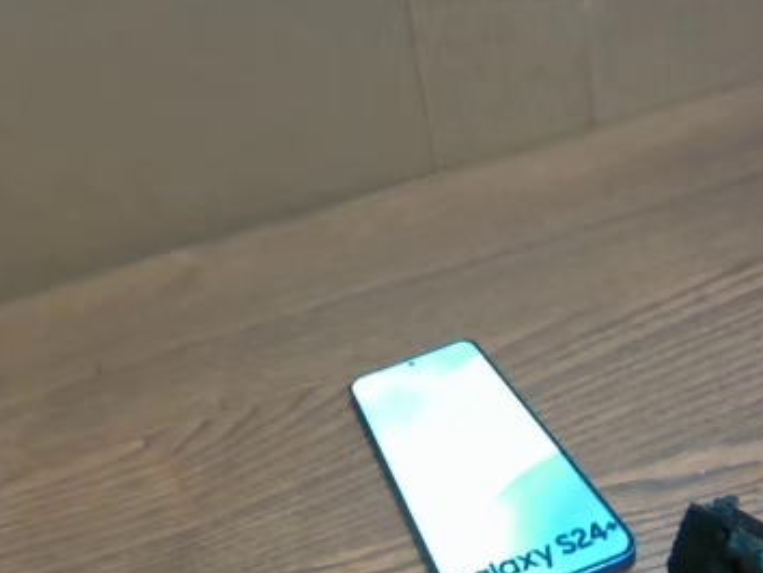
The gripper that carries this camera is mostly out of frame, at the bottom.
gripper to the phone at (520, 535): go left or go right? right
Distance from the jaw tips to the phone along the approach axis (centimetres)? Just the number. 13.7
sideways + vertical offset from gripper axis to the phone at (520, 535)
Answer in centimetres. 8.3 right / 13.4 down
